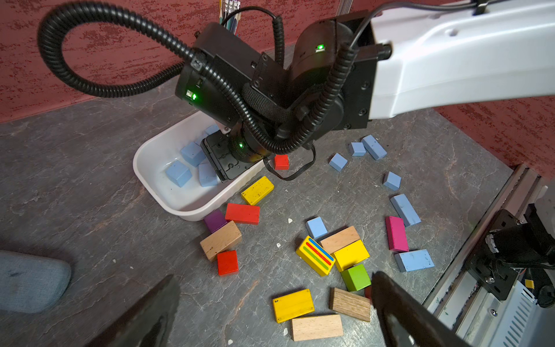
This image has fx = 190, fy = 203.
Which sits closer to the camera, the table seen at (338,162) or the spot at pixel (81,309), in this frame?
The spot at pixel (81,309).

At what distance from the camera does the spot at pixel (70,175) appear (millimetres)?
358 millimetres.

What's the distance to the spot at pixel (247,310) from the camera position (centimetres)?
29.4 centimetres.

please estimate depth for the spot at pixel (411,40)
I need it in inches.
5.1 inches.

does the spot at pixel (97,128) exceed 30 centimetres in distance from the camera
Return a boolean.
True

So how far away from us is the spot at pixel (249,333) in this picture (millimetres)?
281 millimetres.

